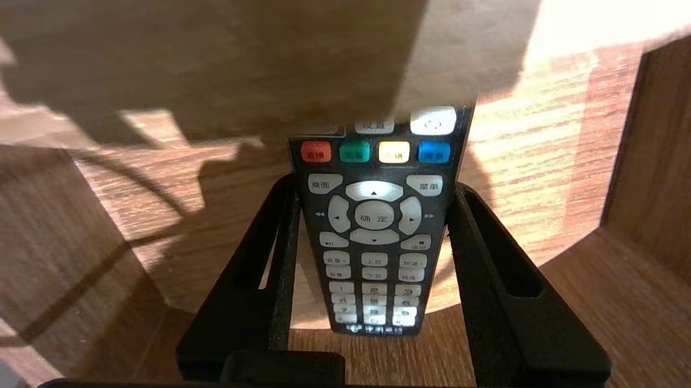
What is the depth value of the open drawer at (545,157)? Relative to the camera, the open drawer at (545,157) sits at a depth of 171 millimeters.
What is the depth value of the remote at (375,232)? Relative to the camera, the remote at (375,232) sits at a depth of 133 millimeters.
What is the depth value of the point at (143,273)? Relative to the camera, the point at (143,273) sits at a depth of 189 millimeters.
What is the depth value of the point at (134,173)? Relative to the camera, the point at (134,173) sits at a depth of 162 millimeters.
